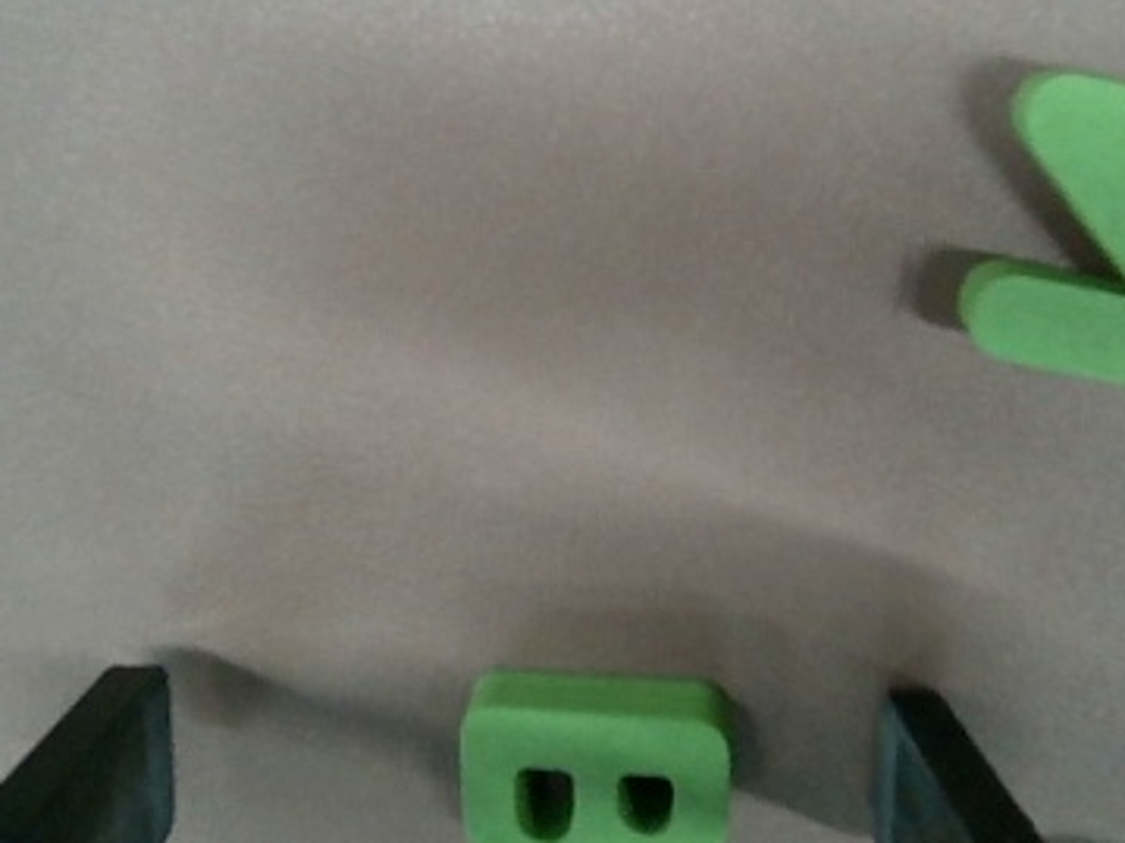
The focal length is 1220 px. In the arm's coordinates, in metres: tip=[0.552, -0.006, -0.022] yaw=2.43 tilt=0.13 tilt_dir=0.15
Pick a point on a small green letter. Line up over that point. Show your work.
Small green letter: pixel (590, 772)
Going straight down, the gripper lands at: (529, 735)
Gap right in the picture ≈ 0.011 m
Gap up in the picture ≈ 0.009 m (as if seen from straight overhead; perspective puts the point's pixel below the landing spot)
Picture right, in the arm's axes = (cos(yaw), sin(yaw)) = (cos(2.43), sin(2.43)) = (-0.757, 0.653)
Picture up, in the arm's axes = (-sin(yaw), cos(yaw)) = (-0.653, -0.757)
Move = gap right × picture right + gap up × picture up = 0.011 × (-0.757, 0.653) + 0.009 × (-0.653, -0.757) = (-0.014, 0.000) m
Goal = tip + move = (0.552, -0.006) + (-0.014, 0.000) = (0.538, -0.006) m
Distance to move = √((-0.014)² + 0.000²) = 0.014 m
Lined up to begin with (within 0.02 m)? 0.014 < 0.02, so yes
